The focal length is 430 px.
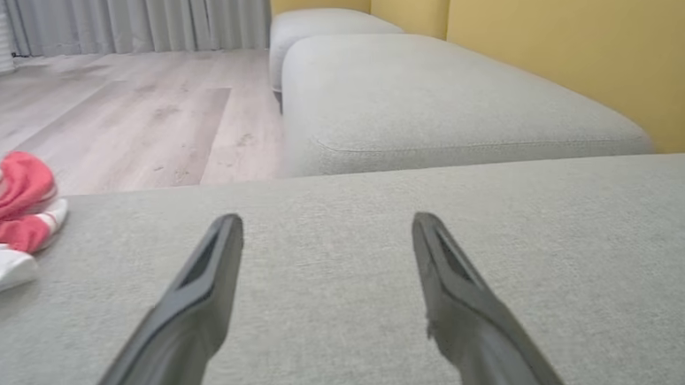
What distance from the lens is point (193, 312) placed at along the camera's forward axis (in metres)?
0.07

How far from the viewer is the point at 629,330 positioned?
9.09 inches

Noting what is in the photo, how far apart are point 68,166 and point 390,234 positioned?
1.40 metres

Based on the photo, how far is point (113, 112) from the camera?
6.222 feet

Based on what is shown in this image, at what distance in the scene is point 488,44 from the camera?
1304mm

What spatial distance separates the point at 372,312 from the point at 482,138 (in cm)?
45.8

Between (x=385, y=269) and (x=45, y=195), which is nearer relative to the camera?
(x=385, y=269)

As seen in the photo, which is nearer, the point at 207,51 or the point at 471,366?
the point at 471,366

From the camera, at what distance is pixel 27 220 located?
1.005ft

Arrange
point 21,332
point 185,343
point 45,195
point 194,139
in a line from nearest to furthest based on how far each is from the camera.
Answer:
point 185,343 < point 21,332 < point 45,195 < point 194,139

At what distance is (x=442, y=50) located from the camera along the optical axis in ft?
3.88

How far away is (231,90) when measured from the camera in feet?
7.39

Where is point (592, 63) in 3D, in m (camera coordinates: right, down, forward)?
(0.495, -0.257, 0.867)

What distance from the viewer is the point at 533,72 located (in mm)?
1072

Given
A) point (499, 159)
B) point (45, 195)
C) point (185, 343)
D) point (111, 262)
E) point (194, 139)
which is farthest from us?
point (194, 139)

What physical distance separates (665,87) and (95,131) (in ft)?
5.89

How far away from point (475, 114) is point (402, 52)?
19.18 inches

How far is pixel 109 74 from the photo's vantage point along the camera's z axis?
2.62 meters

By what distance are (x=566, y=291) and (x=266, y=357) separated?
176mm

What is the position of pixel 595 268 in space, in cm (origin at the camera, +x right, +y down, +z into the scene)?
(15.9, 4.8, 27.7)

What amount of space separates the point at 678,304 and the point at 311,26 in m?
1.79

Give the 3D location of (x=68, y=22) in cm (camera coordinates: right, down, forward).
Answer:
(-210.5, -131.0, 319.4)

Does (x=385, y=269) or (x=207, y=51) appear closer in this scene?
(x=385, y=269)
